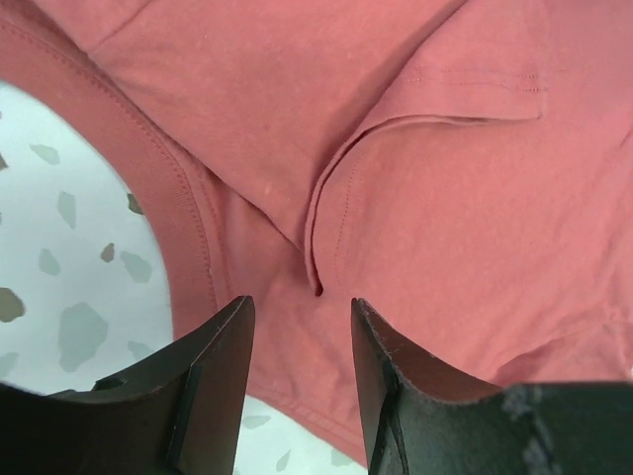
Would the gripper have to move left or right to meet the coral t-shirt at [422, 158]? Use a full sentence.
Relative to my fingers, the coral t-shirt at [422, 158] is on my right.
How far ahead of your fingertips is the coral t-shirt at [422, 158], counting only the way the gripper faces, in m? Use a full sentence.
Moving straight along its axis, the tool tip reaches the level of the coral t-shirt at [422, 158] after 0.079 metres.
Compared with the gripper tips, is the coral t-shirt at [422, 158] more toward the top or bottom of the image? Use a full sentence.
The coral t-shirt at [422, 158] is closer to the top edge than the gripper tips.
